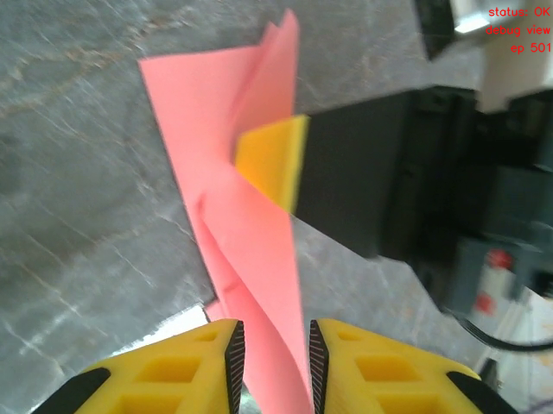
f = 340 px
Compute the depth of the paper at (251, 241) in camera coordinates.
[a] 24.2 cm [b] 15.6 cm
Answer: [b] 15.6 cm
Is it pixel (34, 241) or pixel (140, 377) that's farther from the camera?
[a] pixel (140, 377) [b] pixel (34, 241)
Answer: [b] pixel (34, 241)
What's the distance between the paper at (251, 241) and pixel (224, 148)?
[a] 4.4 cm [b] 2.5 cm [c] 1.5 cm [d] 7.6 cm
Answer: [a] 4.4 cm
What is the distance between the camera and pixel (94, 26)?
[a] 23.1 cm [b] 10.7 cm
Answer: [b] 10.7 cm
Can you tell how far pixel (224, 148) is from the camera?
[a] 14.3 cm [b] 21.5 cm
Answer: [a] 14.3 cm
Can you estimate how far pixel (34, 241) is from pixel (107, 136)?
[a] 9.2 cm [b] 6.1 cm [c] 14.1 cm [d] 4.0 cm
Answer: [d] 4.0 cm
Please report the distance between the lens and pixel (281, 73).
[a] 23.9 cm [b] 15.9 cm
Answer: [b] 15.9 cm
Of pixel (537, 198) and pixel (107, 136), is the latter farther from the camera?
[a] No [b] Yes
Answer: [b] Yes
